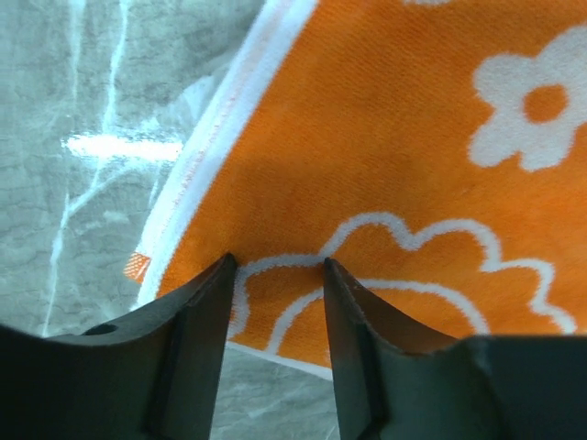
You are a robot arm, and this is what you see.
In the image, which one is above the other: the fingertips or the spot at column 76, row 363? The fingertips
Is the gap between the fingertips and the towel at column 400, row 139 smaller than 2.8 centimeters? Nope
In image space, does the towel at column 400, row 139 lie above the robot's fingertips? Yep
